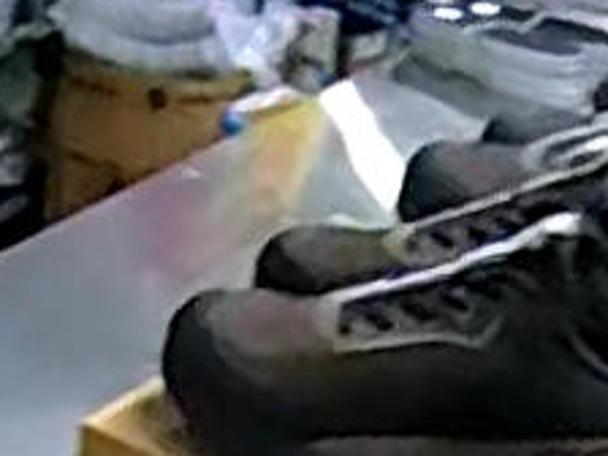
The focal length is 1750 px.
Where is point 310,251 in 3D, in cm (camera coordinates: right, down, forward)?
(0.4, 1.4, 105.4)

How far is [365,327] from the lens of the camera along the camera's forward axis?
899mm

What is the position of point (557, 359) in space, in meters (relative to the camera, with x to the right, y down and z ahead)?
(0.120, 0.063, 0.853)

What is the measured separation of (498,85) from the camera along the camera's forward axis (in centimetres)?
196.6

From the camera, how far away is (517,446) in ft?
2.821

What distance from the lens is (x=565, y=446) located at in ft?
2.808

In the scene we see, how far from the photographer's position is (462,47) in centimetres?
197.7

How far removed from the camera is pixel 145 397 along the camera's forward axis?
97.6 cm

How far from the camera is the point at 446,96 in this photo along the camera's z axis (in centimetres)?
196.7

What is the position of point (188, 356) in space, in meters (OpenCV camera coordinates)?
(-0.062, 0.069, 0.943)

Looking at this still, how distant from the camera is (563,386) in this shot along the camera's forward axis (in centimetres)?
85.2

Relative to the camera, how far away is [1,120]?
9.171 feet
